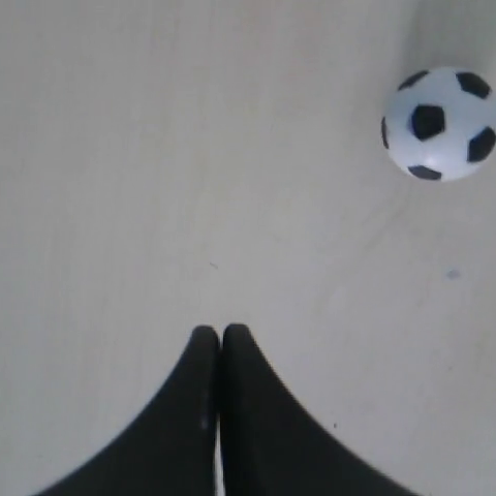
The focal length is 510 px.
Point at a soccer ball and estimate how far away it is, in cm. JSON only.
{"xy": [443, 116], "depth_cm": 14.5}
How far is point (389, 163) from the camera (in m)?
0.184
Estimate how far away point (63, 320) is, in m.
0.222
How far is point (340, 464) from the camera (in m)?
0.066
